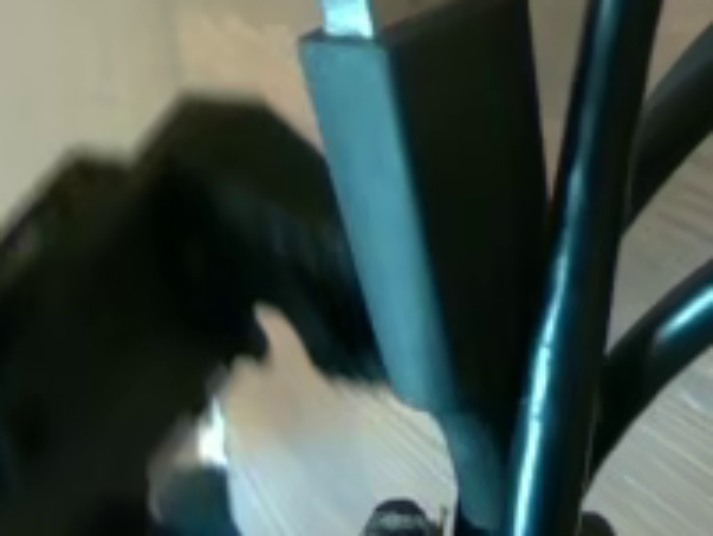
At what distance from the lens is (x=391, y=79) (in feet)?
0.248

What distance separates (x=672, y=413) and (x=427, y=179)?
0.291 m

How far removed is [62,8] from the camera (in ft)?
2.894

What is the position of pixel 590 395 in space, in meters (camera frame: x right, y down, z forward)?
(0.016, 0.009, 0.078)

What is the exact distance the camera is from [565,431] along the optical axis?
7.7 cm

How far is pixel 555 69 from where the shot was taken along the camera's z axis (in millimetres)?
373

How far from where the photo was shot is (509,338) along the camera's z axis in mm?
85

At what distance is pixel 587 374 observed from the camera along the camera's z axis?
0.255 ft

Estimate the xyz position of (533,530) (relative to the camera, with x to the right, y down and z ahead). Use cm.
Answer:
(1.2, 1.7, 7.7)

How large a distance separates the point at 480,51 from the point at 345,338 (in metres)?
0.147

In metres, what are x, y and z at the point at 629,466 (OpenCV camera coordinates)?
(0.091, 0.065, 0.379)

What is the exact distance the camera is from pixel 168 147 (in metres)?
0.209

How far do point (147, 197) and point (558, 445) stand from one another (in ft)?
0.467

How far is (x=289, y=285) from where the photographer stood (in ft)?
0.708

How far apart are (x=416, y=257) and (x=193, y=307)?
5.91 inches

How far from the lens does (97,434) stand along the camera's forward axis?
212 mm
